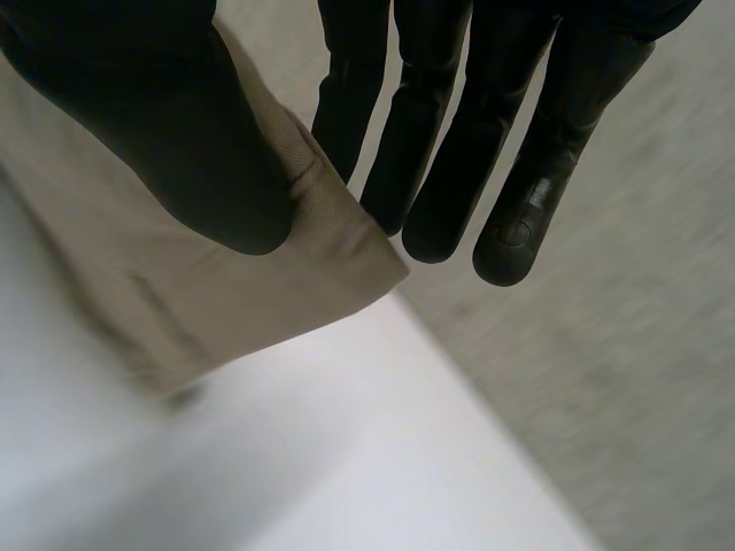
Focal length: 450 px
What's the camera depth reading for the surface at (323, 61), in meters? approximately 0.772m
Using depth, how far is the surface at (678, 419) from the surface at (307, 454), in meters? approximately 0.490m
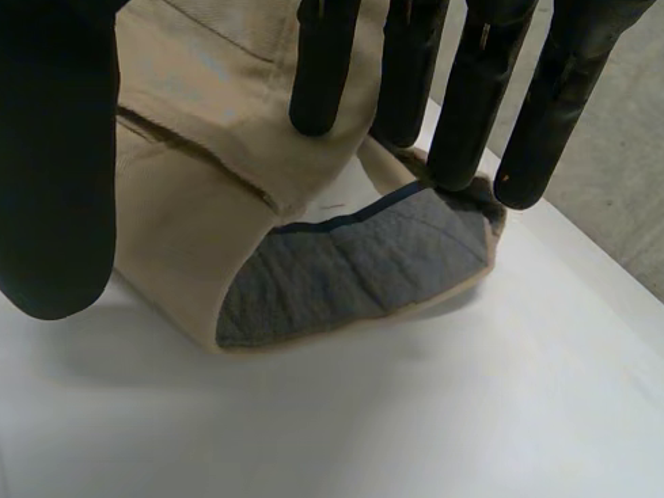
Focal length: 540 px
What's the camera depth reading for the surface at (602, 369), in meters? approximately 0.258m
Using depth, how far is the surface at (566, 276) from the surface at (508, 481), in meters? approximately 0.230m
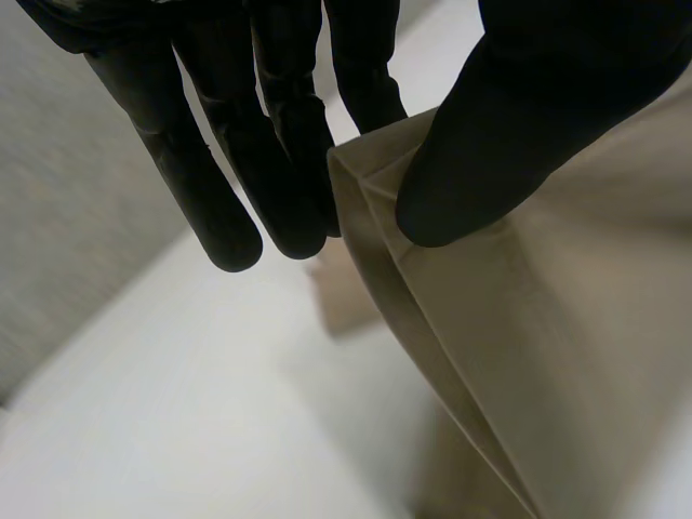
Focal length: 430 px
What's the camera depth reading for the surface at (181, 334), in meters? approximately 0.585m
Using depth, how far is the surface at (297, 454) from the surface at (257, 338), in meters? approximately 0.159m
